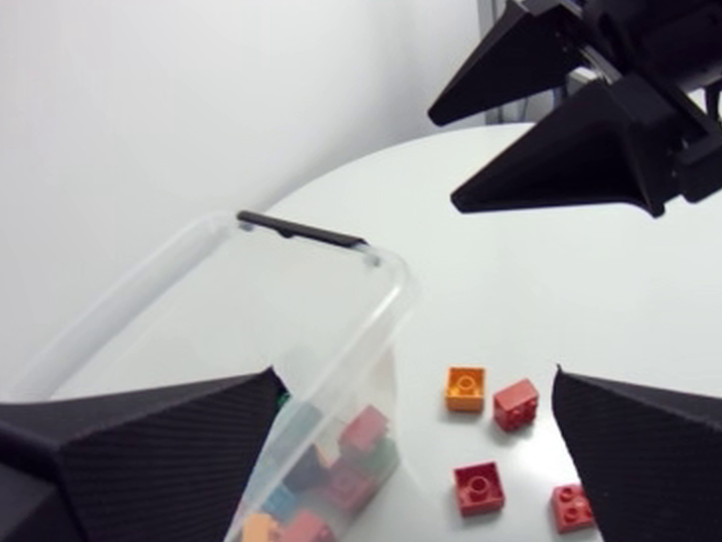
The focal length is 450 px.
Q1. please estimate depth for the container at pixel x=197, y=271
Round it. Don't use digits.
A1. thirty-two centimetres

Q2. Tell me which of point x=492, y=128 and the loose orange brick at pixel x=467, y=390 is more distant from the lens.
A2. point x=492, y=128

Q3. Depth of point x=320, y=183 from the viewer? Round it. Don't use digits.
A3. seventy-four centimetres

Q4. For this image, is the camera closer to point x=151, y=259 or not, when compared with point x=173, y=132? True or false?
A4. true

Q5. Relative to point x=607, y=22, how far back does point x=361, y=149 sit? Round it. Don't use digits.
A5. seventy-three centimetres

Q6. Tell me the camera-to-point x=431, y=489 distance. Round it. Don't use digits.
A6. thirty-one centimetres

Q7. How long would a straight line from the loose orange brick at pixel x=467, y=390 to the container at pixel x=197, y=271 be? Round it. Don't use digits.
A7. twenty-three centimetres

